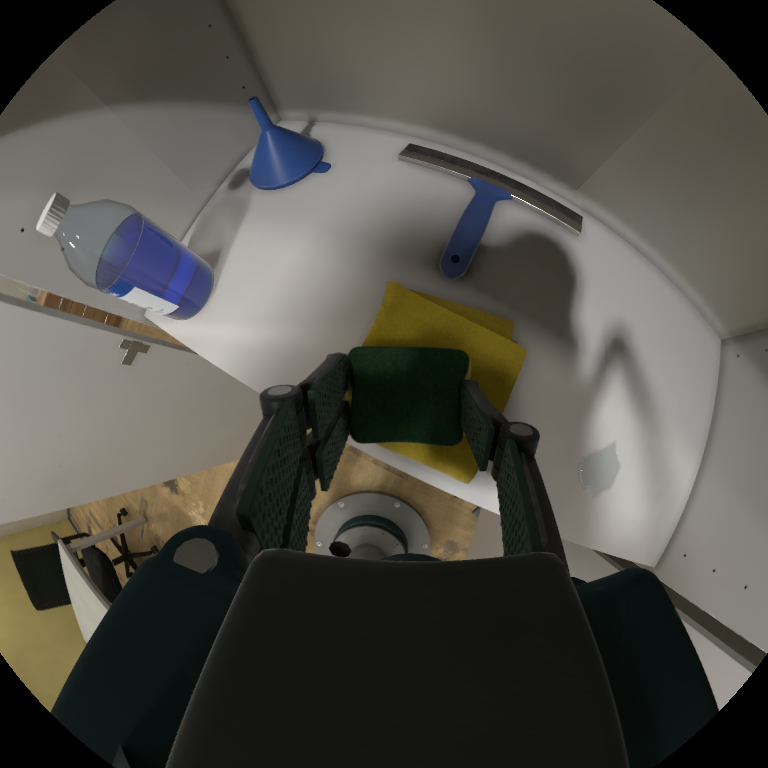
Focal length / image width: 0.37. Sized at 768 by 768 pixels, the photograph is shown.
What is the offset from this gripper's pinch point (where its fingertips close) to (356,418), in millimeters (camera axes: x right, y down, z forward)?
(-30, 6, 9)

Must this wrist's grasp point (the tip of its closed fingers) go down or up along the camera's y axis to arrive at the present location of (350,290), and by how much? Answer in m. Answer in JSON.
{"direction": "up", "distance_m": 0.112}

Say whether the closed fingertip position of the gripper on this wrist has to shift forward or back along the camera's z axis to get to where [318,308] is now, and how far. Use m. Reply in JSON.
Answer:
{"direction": "forward", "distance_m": 0.105}

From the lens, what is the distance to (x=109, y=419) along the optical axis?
329 millimetres

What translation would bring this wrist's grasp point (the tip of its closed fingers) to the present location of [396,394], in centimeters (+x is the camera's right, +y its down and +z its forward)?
(-0.3, -0.9, 1.6)

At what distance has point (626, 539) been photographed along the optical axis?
0.758 feet

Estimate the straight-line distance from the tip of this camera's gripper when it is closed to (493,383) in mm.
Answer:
110

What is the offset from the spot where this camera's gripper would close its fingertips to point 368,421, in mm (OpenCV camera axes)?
(-22, 9, 11)

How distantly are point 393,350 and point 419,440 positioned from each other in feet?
0.210

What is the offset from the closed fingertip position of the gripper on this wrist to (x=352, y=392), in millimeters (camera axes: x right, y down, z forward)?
(-33, -11, 10)

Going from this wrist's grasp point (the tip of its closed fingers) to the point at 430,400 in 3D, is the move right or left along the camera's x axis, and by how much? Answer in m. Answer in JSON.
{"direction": "right", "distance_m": 0.019}

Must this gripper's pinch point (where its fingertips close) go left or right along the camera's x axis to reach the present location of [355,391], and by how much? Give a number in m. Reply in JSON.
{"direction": "left", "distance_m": 0.030}

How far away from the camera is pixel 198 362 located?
48.0 cm

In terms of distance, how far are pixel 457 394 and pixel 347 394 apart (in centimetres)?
7.9

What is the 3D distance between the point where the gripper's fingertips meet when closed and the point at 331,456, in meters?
0.053

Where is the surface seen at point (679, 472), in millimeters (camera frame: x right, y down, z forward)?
(421, 126, 228)

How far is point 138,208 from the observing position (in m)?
0.209

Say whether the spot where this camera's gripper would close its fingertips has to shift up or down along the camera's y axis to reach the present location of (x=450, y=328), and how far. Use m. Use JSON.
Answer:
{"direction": "up", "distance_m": 0.066}

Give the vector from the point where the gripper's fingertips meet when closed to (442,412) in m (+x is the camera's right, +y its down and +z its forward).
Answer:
(0.027, 0.003, 0.010)

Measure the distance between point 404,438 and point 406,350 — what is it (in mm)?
60
